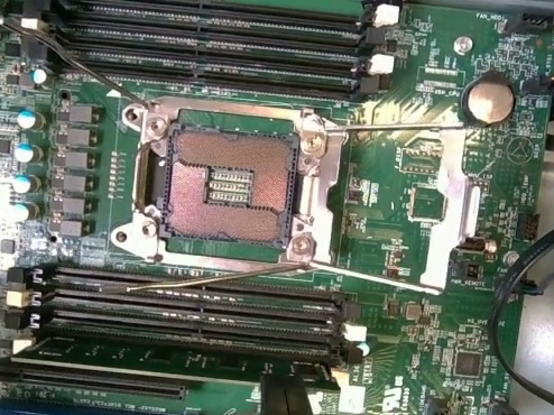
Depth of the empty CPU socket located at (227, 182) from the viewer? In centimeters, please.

Estimated at 20.2cm.

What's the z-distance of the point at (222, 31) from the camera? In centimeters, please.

19.9cm, roughly.

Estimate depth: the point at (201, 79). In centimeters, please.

Roughly 20.0cm from the viewpoint.

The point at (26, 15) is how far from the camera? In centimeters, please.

19.1cm, roughly.

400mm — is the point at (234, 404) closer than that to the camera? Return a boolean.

true

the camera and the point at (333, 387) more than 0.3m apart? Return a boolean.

false

